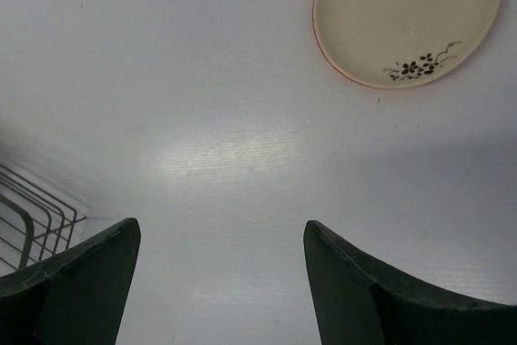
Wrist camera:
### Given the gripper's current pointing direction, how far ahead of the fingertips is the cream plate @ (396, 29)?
0.250 meters

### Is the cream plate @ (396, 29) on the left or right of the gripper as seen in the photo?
right

